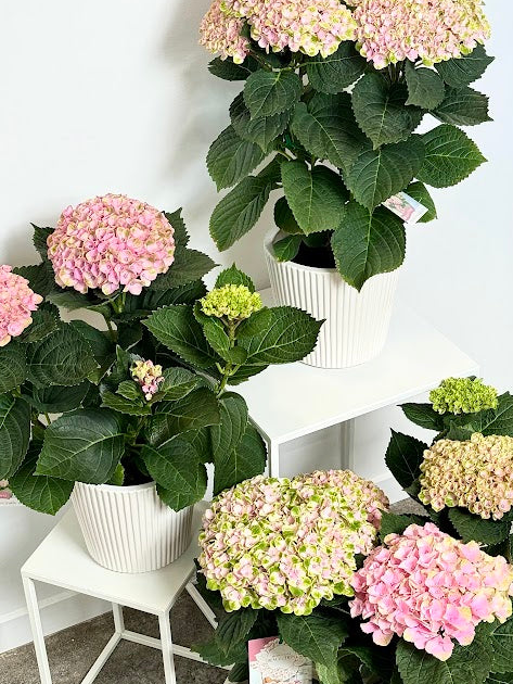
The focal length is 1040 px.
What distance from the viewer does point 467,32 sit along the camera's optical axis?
1569mm

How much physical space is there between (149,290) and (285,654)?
0.60 metres

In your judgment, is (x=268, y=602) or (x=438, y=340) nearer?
(x=268, y=602)

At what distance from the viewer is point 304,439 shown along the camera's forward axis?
2.27 m

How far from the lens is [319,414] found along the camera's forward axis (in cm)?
176

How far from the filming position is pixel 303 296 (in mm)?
1787

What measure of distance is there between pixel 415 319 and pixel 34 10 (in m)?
0.89

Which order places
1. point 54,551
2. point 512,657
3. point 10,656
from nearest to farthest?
point 512,657 → point 54,551 → point 10,656

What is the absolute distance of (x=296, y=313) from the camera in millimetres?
1608

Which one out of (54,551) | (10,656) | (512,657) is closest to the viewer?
(512,657)

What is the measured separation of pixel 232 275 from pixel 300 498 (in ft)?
1.20

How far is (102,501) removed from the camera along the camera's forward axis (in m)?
1.65

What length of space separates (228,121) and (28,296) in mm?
569

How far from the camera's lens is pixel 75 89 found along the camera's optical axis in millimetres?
1743

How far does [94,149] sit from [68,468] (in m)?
0.58

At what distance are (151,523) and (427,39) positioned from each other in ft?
2.84

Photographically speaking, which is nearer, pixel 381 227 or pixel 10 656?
pixel 381 227

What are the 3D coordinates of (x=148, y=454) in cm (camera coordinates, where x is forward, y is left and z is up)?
(159, 17, -17)

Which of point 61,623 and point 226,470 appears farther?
point 61,623

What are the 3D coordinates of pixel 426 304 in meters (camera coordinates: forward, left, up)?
(2.33, -0.38, 0.08)

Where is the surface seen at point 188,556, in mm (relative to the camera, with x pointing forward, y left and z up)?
(1799, 119, -373)

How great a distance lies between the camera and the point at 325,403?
1.78 meters

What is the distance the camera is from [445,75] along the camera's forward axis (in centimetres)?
162
